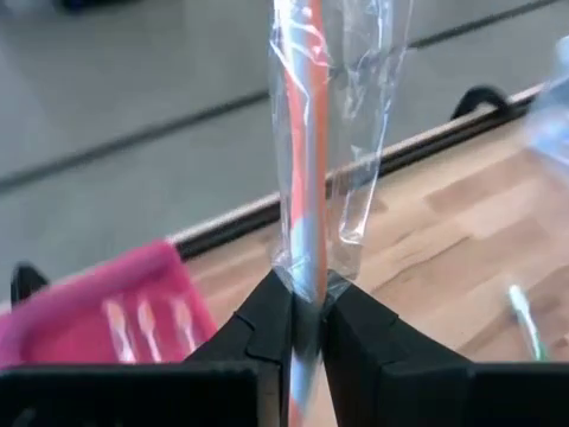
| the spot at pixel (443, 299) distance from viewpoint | 0.442 m. |
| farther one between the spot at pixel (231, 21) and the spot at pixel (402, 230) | The spot at pixel (231, 21). |
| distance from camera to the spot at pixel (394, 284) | 0.451 m. |
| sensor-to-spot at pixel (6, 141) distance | 1.714 m. |
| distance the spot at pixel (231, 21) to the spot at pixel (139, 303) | 2.255 m. |
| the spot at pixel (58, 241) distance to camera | 1.432 m. |
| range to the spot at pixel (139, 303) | 0.400 m. |
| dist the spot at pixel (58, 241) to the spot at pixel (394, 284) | 1.398 m. |
